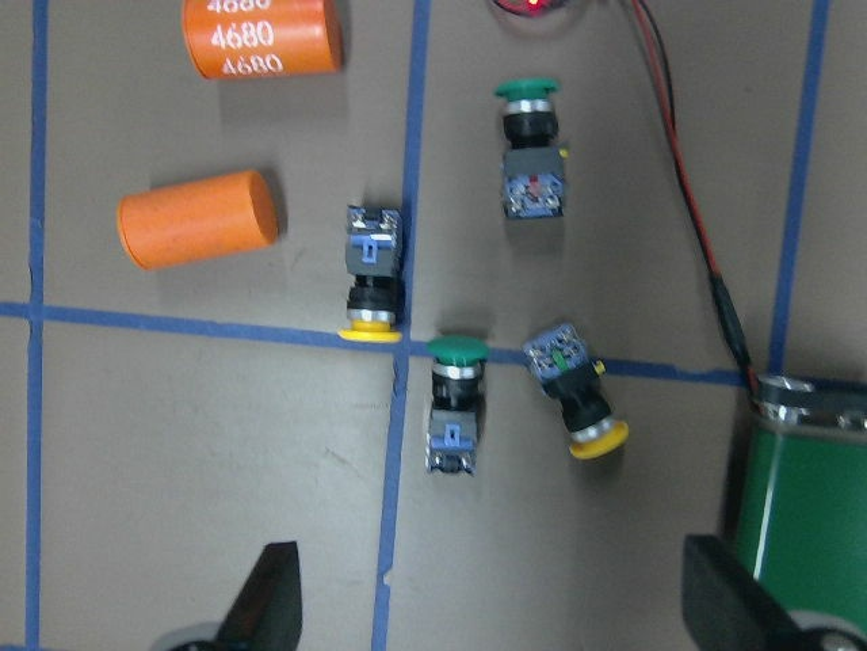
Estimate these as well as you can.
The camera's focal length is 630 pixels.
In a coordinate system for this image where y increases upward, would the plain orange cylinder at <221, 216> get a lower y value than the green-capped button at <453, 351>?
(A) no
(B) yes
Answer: A
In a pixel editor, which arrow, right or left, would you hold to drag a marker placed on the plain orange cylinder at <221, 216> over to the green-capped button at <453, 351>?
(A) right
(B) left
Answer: A
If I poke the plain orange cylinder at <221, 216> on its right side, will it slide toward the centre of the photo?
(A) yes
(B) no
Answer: B
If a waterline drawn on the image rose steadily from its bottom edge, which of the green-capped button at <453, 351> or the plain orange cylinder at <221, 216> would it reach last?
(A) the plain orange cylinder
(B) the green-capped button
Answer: A
